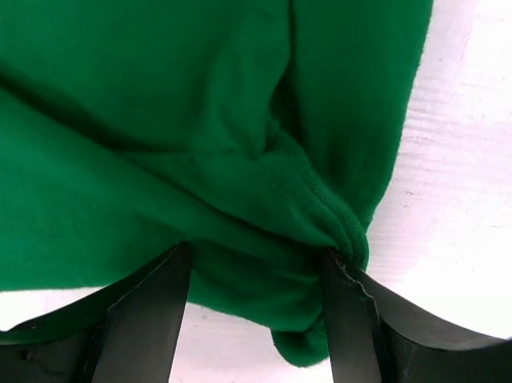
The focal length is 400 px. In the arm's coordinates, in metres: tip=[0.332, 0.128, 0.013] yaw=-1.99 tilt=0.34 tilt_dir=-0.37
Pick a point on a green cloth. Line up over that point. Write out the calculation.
Green cloth: at (140, 107)
Where the gripper would land: (254, 255)
Gap right in the image ~ -0.031 m
Gap up in the image ~ 0.057 m
Image right, in the arm's axes = (cos(yaw), sin(yaw)) = (cos(-1.99), sin(-1.99)) = (-0.407, -0.913)
Image up, in the arm's axes = (-sin(yaw), cos(yaw)) = (0.913, -0.407)
Move = gap right * image right + gap up * image up = -0.031 * (-0.407, -0.913) + 0.057 * (0.913, -0.407) = (0.065, 0.005) m
Target = tip + move = (0.332, 0.128) + (0.065, 0.005) = (0.397, 0.133) m
Length of the move = sqrt(0.065**2 + 0.005**2) = 0.065 m
Lined up before the move (within 0.02 m)? 0.065 >= 0.02, so no
